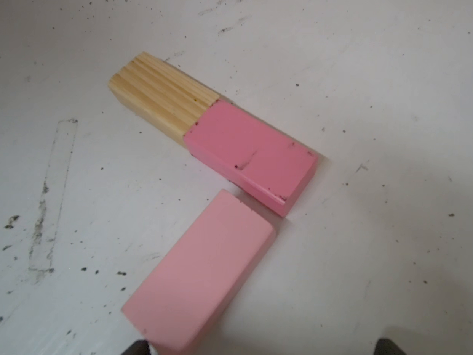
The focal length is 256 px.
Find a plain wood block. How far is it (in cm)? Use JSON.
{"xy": [164, 93], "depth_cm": 14.0}
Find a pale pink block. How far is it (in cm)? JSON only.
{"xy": [200, 271], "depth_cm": 10.5}
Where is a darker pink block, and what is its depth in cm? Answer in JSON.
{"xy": [251, 160], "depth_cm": 12.2}
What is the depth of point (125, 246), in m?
0.120
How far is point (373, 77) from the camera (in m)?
0.155
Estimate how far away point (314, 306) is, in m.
0.109
